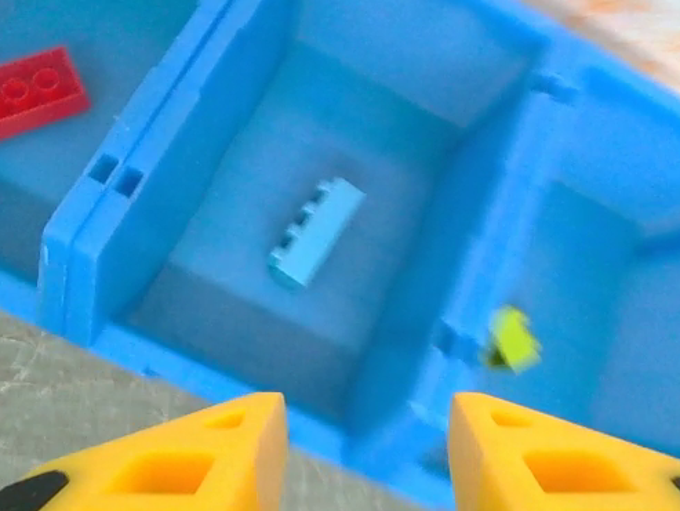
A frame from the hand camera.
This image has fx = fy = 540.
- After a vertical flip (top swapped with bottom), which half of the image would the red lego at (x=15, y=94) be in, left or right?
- left
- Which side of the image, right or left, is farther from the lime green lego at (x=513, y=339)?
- left
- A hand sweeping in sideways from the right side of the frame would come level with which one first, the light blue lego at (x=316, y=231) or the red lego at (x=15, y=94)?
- the light blue lego
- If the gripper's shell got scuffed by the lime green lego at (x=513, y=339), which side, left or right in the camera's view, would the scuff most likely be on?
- right
